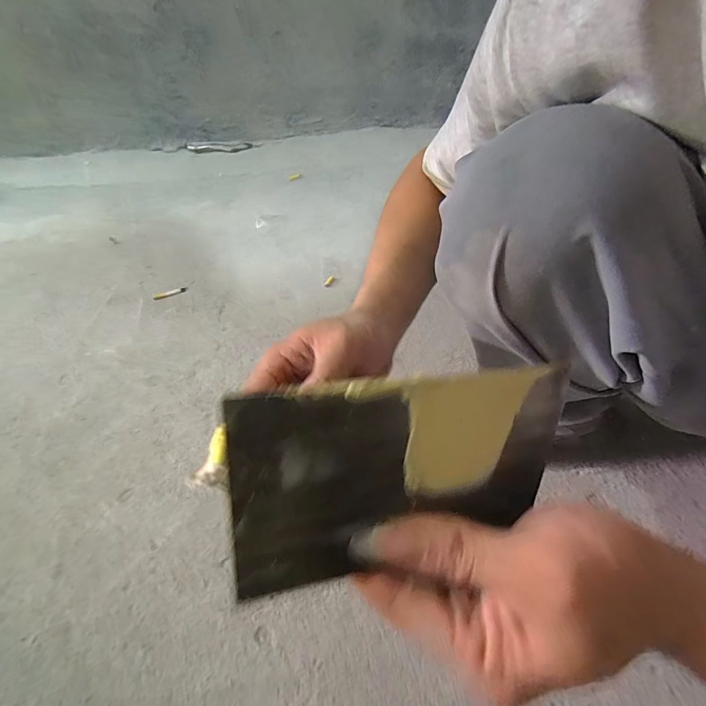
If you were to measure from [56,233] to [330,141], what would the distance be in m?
0.784

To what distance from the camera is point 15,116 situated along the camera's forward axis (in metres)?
1.066

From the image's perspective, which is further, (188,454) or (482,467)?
(188,454)

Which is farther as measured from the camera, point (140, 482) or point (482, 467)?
point (140, 482)

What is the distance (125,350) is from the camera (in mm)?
668

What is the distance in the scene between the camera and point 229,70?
1047mm

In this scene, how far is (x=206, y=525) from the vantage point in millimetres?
473

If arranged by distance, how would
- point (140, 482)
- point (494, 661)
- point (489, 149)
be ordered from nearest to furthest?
1. point (494, 661)
2. point (489, 149)
3. point (140, 482)

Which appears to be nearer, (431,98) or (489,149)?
(489,149)

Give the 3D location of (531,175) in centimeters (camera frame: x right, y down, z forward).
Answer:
(8.3, -8.3, 17.8)

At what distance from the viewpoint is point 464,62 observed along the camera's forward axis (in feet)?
3.621

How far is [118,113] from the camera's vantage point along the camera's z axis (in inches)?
42.64

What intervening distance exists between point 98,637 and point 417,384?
49.1cm

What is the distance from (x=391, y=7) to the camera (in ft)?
3.302

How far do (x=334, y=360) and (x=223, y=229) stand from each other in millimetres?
790

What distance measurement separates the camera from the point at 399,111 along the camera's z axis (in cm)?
118.2

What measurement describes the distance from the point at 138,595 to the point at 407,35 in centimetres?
137.6

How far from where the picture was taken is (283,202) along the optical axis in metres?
0.952

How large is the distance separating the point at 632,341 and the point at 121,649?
0.538 meters

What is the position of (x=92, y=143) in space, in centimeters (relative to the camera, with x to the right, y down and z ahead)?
(-77.0, -62.1, 112.9)

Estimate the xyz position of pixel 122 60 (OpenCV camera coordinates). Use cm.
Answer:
(-58.7, -74.6, 97.4)

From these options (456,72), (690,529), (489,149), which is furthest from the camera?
(456,72)

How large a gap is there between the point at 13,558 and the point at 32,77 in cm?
117.0
